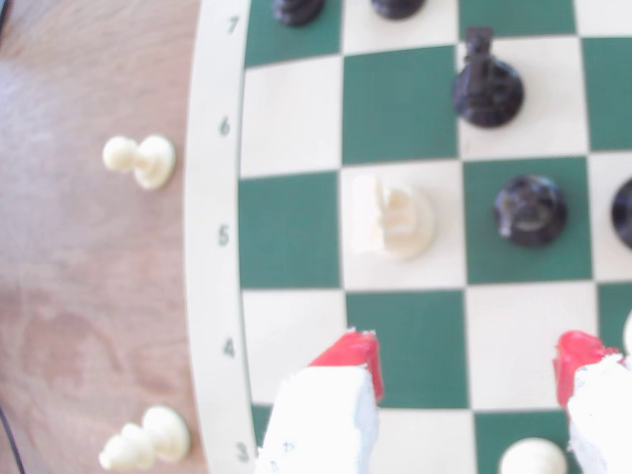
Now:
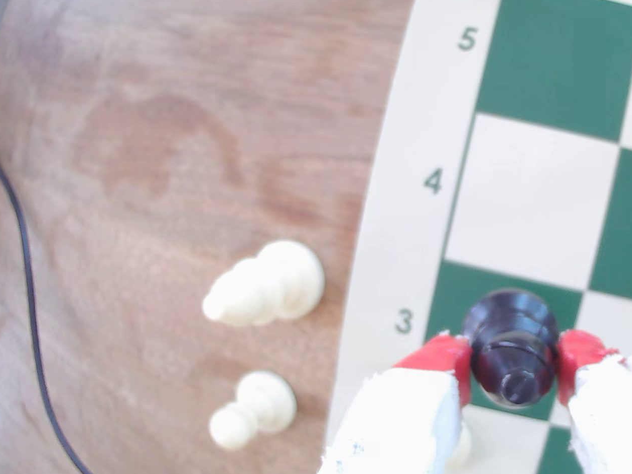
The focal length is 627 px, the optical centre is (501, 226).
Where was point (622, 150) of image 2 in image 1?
[347, 294]
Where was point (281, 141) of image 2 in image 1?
[136, 337]
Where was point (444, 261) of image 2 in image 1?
[252, 404]
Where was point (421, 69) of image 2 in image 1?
[200, 266]
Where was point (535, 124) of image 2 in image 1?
[281, 290]
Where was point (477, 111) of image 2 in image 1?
[242, 290]
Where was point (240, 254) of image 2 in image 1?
[136, 420]
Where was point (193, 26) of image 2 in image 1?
[66, 259]
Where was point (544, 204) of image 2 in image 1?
[303, 349]
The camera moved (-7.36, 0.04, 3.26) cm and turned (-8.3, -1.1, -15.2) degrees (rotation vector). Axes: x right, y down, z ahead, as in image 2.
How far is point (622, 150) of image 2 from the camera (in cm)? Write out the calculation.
In image 1: (347, 294)
Lens distortion: small
With the camera's turn undone = (347, 294) rotated by (8.3, 1.1, 15.2) degrees = (359, 163)
Parallax in x = 359 − 622 = -263 px
Pixels from centre = 359 − 501 = -142 px
Depth = (focal length × move right − pixels from centre × move ahead) / parallax = (627 × (-7.36) − (-142) × 3.26) / (-263) = (-4614.72 − (-462.92)) / (-263) = -4151.8 / (-263) = 15.8 cm
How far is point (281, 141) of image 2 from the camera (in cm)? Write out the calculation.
In image 1: (136, 337)
Lens distortion: too large to triangulate
Estimated depth ≈ 16.0 cm
